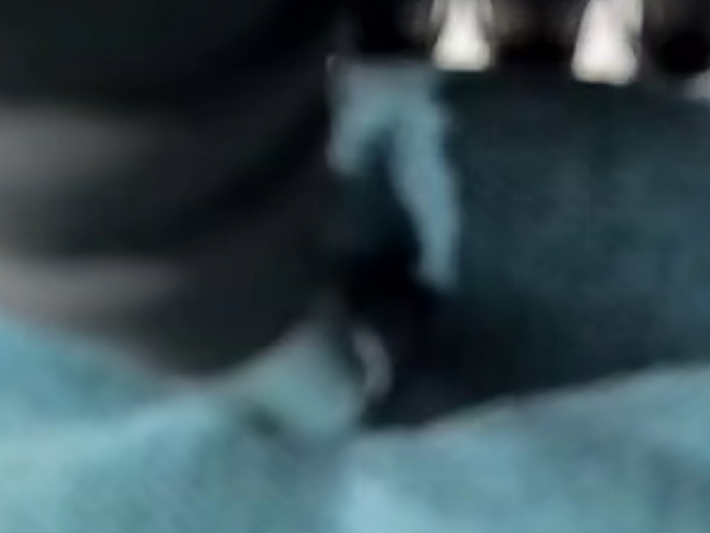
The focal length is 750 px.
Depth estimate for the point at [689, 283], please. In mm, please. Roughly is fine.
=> 81 millimetres.
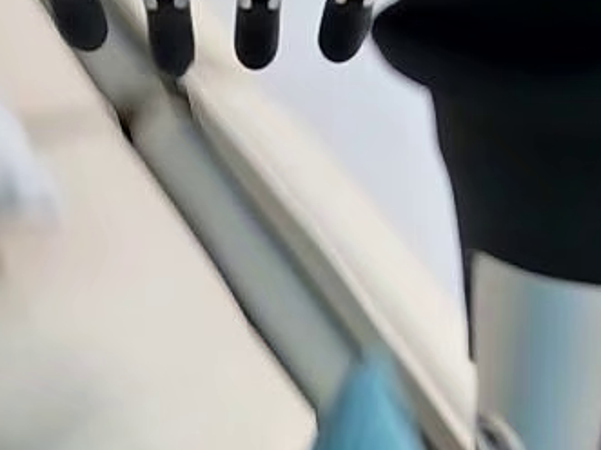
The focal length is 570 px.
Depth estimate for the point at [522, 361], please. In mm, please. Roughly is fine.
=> 69 millimetres.
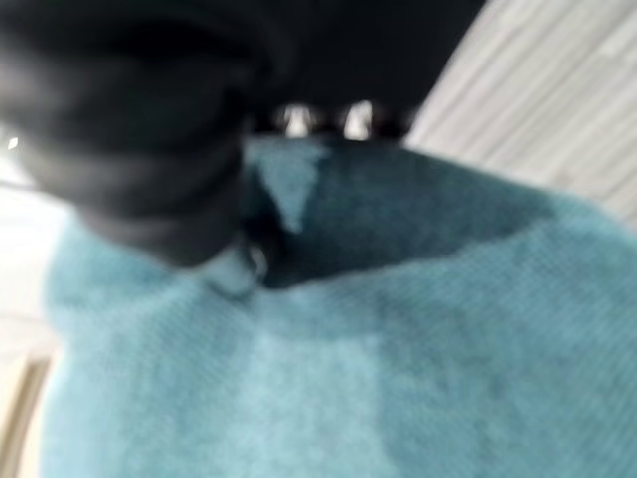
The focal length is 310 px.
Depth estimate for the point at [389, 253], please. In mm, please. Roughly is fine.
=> 83 millimetres.
